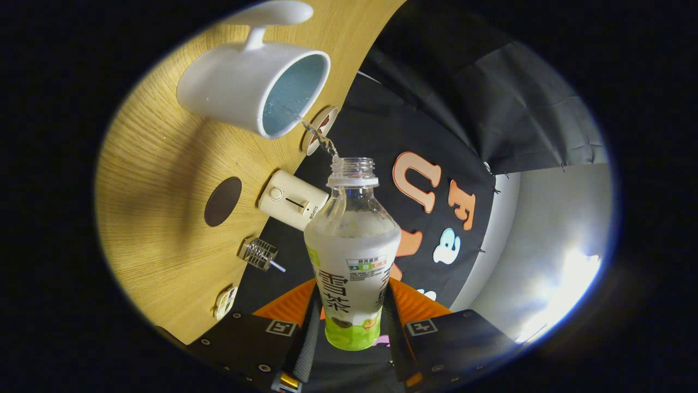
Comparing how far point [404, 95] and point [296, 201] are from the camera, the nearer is point [296, 201].
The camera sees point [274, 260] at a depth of 60 cm.
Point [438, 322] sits 6 cm from the camera.
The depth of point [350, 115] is 76 cm.
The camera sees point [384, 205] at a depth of 75 cm.
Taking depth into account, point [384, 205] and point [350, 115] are 52 cm apart.
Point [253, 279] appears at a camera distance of 56 cm.
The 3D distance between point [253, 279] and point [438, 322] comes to 72 cm.
